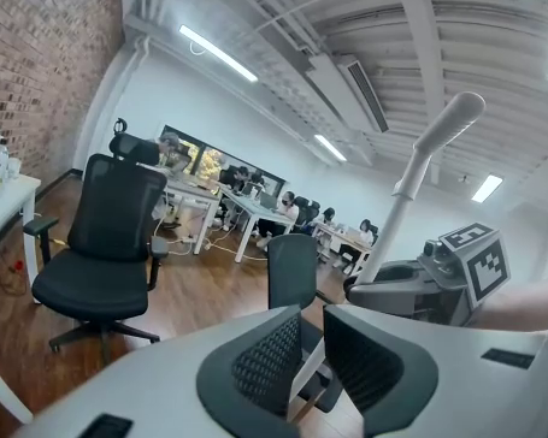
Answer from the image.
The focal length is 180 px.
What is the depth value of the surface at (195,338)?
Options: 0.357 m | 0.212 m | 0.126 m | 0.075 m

0.075 m

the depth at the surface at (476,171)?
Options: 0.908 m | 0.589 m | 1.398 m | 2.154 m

2.154 m

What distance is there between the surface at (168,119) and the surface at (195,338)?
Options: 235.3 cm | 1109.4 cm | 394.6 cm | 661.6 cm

394.6 cm

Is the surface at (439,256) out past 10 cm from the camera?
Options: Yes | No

Yes

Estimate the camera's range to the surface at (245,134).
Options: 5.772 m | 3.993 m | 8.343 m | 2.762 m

3.993 m

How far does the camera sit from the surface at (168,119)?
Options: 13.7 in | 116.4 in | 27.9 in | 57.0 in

116.4 in

